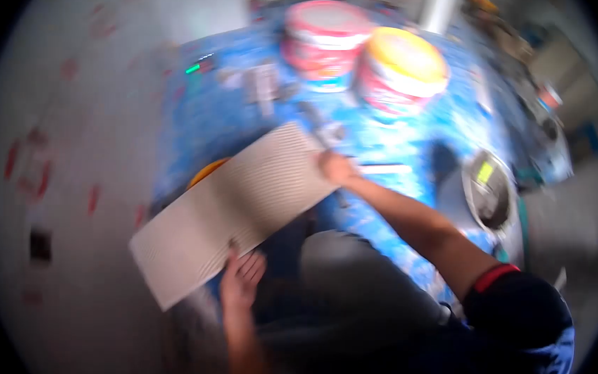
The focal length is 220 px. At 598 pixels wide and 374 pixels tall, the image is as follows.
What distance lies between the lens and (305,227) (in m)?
0.712

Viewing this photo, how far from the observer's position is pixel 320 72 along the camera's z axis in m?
0.820

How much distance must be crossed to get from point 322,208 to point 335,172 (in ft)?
0.935

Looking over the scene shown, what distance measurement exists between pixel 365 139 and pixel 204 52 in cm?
92.2

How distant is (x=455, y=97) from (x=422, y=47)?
60.8cm

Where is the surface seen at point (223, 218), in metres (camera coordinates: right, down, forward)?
(-0.176, 0.074, 0.483)

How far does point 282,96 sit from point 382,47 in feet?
1.407

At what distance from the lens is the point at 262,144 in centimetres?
52.6

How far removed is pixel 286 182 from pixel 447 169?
776mm

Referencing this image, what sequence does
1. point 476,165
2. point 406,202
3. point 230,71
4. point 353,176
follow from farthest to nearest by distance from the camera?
point 230,71 > point 476,165 > point 353,176 > point 406,202

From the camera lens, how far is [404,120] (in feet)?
2.747

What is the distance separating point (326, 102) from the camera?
0.947m

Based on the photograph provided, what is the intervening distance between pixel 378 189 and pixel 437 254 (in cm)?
17.3

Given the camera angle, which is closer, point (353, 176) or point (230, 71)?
point (353, 176)

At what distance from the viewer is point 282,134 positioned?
54.2 centimetres

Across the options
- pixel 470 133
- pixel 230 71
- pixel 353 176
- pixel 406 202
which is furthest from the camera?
pixel 470 133

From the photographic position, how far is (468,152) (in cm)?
90.3

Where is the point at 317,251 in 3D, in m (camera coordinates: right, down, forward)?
(0.031, 0.113, 0.365)

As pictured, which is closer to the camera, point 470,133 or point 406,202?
point 406,202

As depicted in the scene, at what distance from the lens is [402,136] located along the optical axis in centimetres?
84.6

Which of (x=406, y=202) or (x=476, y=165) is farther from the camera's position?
(x=476, y=165)

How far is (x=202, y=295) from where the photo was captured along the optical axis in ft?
2.149

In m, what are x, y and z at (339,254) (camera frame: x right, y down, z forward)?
(0.069, 0.116, 0.357)
